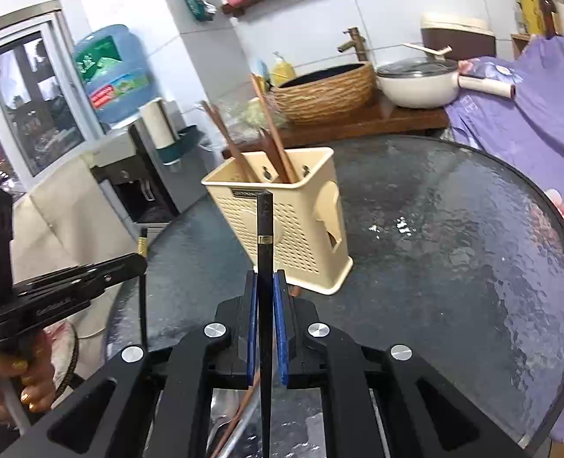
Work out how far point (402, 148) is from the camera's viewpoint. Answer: 21.0 inches, roughly.
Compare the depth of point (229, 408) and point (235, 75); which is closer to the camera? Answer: It's point (229, 408).
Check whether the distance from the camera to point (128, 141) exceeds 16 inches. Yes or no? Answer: Yes.
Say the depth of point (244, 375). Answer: Estimated at 2.8 inches.
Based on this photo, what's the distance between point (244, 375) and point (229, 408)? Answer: Somewhere around 8.6 inches.
